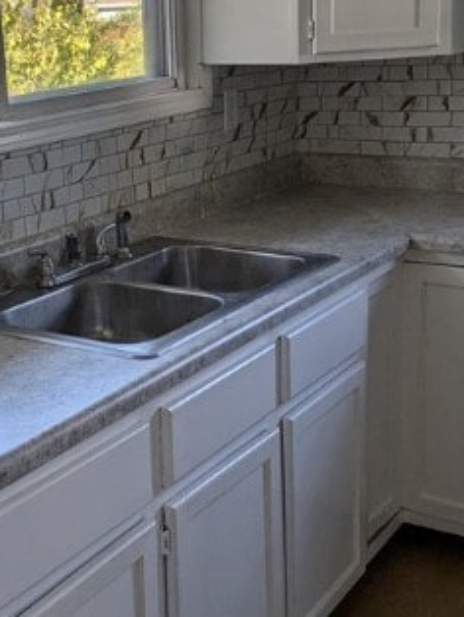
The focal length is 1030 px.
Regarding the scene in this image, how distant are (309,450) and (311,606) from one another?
14.6 inches

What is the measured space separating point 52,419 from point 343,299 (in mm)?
975

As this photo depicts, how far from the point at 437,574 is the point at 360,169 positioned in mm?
1221

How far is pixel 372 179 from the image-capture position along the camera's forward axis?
3.25 meters

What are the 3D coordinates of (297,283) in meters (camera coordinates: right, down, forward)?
(0.14, -0.05, 2.20)

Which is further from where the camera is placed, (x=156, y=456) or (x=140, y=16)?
(x=140, y=16)

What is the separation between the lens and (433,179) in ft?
10.4

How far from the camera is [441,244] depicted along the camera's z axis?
260 centimetres

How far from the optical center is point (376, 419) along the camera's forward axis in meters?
2.66

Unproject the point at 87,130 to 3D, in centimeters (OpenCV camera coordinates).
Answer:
(-34, -41, 236)

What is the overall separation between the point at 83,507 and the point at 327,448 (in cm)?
89

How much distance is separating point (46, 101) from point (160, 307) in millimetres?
537

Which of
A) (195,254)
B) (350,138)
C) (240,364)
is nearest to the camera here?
(240,364)

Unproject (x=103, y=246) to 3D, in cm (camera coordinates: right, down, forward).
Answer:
(-31, -15, 244)

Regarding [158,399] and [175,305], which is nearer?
[158,399]

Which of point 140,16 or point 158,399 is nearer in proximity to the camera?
point 158,399

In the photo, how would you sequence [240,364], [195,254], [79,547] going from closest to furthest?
1. [79,547]
2. [240,364]
3. [195,254]

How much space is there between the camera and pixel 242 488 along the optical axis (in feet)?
6.63

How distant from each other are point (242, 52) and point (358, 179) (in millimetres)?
738

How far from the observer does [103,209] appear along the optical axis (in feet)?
8.21

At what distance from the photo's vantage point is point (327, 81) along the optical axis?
324 centimetres

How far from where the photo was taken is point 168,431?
1.76 m

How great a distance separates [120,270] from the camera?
7.72 feet
